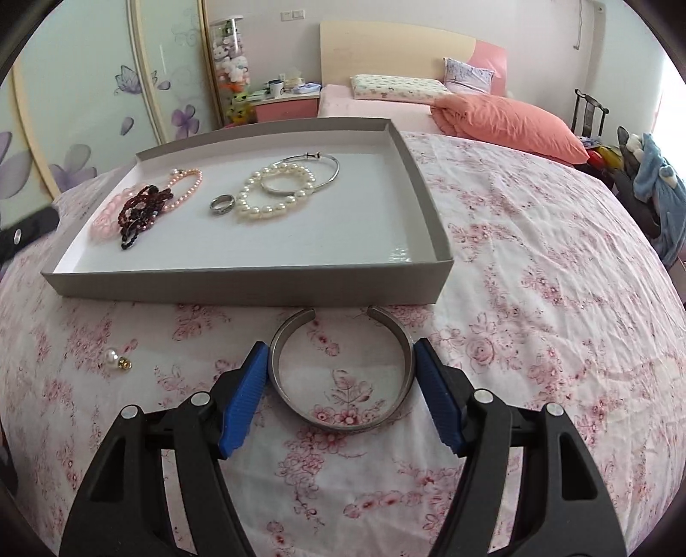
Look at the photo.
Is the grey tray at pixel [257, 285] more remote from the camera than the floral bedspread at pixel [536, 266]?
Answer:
No
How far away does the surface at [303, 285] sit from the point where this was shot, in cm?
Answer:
About 12.2cm
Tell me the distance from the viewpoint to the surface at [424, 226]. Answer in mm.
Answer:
About 155mm
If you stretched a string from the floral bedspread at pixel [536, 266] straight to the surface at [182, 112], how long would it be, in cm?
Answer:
About 195.4cm
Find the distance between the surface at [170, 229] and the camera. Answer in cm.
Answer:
About 18.6cm
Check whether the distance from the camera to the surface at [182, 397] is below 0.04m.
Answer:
No
